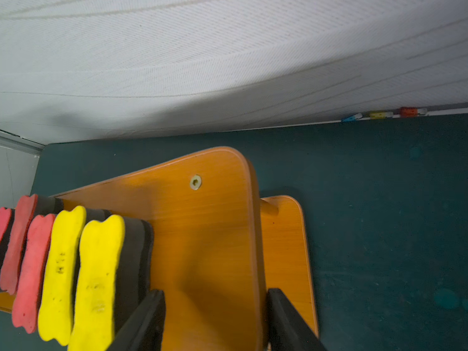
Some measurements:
The red eraser at x=26, y=305 is located 0.13 m from the end effector's fingertips.
